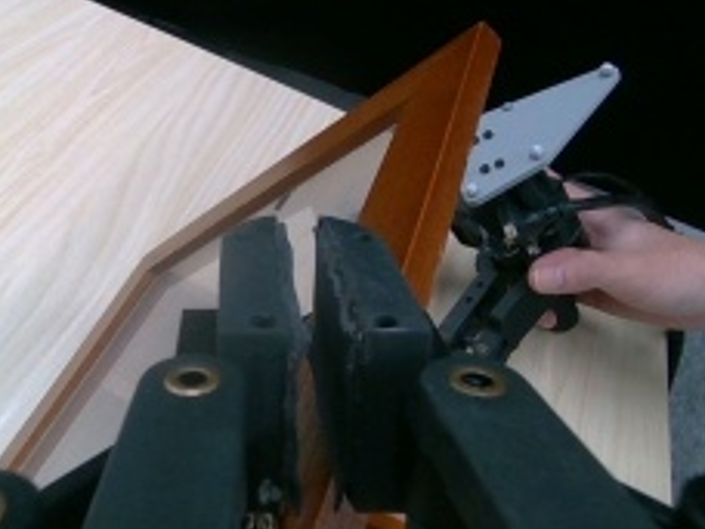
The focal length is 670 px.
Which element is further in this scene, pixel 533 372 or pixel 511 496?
pixel 533 372

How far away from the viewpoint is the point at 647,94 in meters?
0.816

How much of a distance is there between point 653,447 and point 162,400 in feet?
1.394

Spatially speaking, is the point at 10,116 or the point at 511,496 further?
the point at 10,116

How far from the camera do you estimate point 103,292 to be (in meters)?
0.363

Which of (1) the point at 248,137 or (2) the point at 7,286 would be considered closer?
(2) the point at 7,286

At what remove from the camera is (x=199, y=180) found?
44.3cm

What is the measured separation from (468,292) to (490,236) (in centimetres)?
3.2

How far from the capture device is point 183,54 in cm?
52.6

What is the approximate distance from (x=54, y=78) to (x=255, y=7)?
53.7cm

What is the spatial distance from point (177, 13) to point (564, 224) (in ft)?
2.715

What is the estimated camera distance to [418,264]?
0.434 ft

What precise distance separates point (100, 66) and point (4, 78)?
0.073 metres

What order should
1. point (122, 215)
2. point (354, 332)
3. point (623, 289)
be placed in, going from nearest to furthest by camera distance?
point (354, 332)
point (623, 289)
point (122, 215)

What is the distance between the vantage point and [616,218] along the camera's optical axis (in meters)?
0.390

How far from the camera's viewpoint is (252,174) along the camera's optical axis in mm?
465

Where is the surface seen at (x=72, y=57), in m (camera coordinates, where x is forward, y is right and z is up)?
(0.480, -0.213, 0.159)

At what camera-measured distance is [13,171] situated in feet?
1.289

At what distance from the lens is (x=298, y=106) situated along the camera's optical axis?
532mm

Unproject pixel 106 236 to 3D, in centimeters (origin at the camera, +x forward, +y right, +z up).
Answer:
(38.8, -14.8, 1.7)

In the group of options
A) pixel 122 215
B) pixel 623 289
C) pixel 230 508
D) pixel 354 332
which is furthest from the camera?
pixel 122 215

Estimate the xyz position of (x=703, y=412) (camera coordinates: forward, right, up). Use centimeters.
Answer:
(152.7, 70.2, -30.0)

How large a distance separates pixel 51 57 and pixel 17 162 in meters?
0.119
